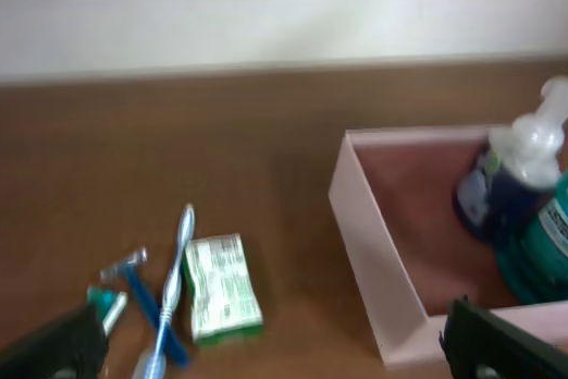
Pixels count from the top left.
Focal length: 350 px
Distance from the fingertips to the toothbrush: 29.4 centimeters.
